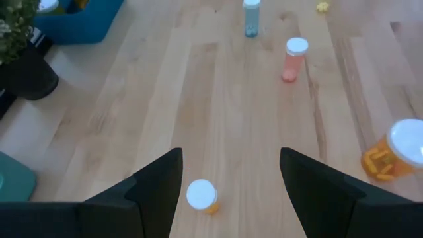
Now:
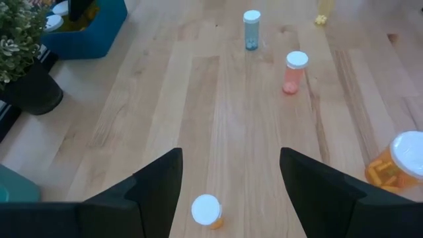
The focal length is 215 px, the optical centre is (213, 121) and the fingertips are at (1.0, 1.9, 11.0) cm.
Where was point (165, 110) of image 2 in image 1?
[162, 98]
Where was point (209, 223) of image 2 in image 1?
[204, 207]
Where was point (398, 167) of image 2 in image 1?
[395, 155]
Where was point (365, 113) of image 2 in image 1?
[363, 101]
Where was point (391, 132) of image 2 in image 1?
[389, 120]
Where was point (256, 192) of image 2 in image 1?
[252, 180]
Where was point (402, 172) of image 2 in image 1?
[399, 160]
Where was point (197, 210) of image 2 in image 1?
[192, 195]
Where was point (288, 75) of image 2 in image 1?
[287, 62]
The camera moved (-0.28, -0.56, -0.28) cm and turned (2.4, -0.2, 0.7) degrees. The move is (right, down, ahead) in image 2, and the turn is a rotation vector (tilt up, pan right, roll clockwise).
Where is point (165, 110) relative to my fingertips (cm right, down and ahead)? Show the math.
Same point in image 1: (162, 98)
Lens distortion: small
Without the rotation = (162, 98) rotated by (-2.4, 0.2, -0.7) degrees = (163, 108)
Disparity in x = 163 − 165 = -2 px, too small to triangulate
Depth by eye ≈ 33.5 cm
Right of the camera = (x − centre x) × depth ÷ focal length = (165 − 213) × 33.5 ÷ 215 = -7.5 cm
Down from the camera = (y − centre y) × depth ÷ focal length = (110 − 121) × 33.5 ÷ 215 = -1.7 cm
From the fingertips = (right, down, depth) − fingertips = (-7.5, -1.7, 33.5) − (1.0, 1.9, 11.0) = (-8.5, -3.6, 22.5) cm
Would the fingertips close on that exact spot? no
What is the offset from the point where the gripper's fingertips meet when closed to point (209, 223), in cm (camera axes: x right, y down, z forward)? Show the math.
Same point in image 1: (204, 207)
Lens distortion: small
Without the rotation = (204, 207) rotated by (-2.4, 0.2, -0.7) degrees = (206, 218)
Disparity in y = 218 − 223 = -5 px, too small to triangulate
Depth by eye ≈ 18.4 cm
Right of the camera = (x − centre x) × depth ÷ focal length = (209 − 213) × 18.4 ÷ 215 = -0.3 cm
Down from the camera = (y − centre y) × depth ÷ focal length = (223 − 121) × 18.4 ÷ 215 = 8.7 cm
From the fingertips = (right, down, depth) − fingertips = (-0.3, 8.7, 18.4) − (1.0, 1.9, 11.0) = (-1.3, 6.8, 7.4) cm
Would the fingertips close on that exact spot? no
